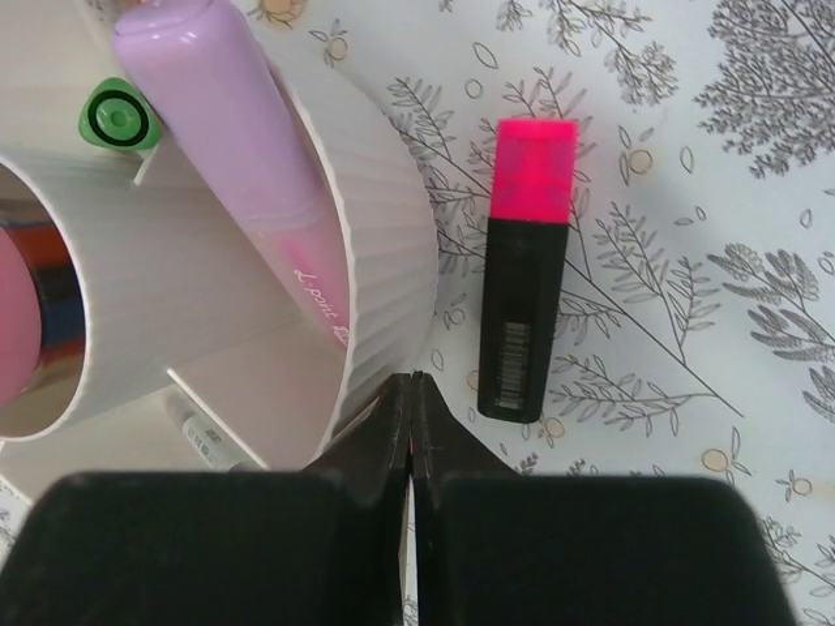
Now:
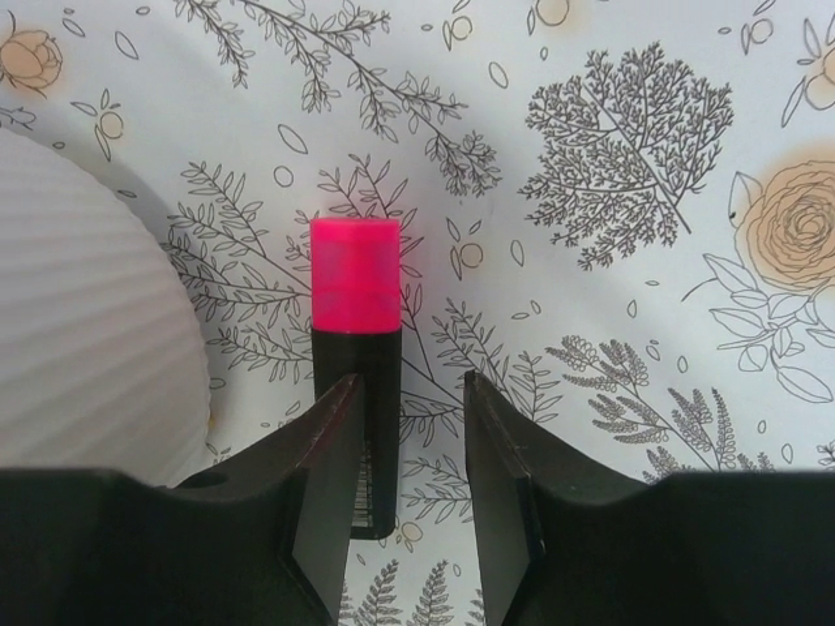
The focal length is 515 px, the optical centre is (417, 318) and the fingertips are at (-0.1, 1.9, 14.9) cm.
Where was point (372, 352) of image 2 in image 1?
[543, 241]
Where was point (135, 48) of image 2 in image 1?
out of view
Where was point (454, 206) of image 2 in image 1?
[628, 115]
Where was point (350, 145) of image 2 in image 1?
[535, 59]
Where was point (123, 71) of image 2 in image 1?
[352, 4]
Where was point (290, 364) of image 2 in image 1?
[461, 258]
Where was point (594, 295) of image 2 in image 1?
[764, 203]
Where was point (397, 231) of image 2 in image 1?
[574, 131]
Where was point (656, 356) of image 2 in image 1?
[830, 270]
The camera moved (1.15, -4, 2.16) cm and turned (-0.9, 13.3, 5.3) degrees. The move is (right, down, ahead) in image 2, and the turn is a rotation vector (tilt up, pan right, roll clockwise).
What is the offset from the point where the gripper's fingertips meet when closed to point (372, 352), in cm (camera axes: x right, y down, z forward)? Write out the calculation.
Match in image 1: (543, 241)
Lens distortion: small
Without the rotation = (543, 241) rotated by (0.9, -13.3, -5.3) degrees = (414, 229)
Parallax in y = 229 - 352 = -123 px
Pixels from centre = 229 - 318 = -89 px
Depth = (focal length × move down - pixels from centre × move ahead) / parallax = (515 × (-4) - (-89) × 2.16) / (-123) = (-2060 - (-192.24)) / (-123) = -1867.76 / (-123) = 15.2 cm
Right of the camera = (x - centre x) × depth / focal length = (372 - 417) × 15.2 / 515 = -1.3 cm
Down from the camera = (y - centre y) × depth / focal length = (352 - 318) × 15.2 / 515 = 1.0 cm
Offset = (right, down, depth) - fingertips = (-1.3, 1.0, 15.2) - (-0.1, 1.9, 14.9) = (-1.2, -0.9, 0.3) cm
Between the fingers? maybe
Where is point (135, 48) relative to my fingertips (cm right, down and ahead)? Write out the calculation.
Match in image 1: out of view, so can't triangulate
Depth by eye ≈ 15.0 cm
Right of the camera ≈ -8.4 cm
Down from the camera ≈ -8.0 cm
Offset = (right, down, depth) - fingertips = (-8.4, -8.0, 15.0) - (-0.1, 1.9, 14.9) = (-8.3, -9.9, 0.1) cm
Between the fingers? no
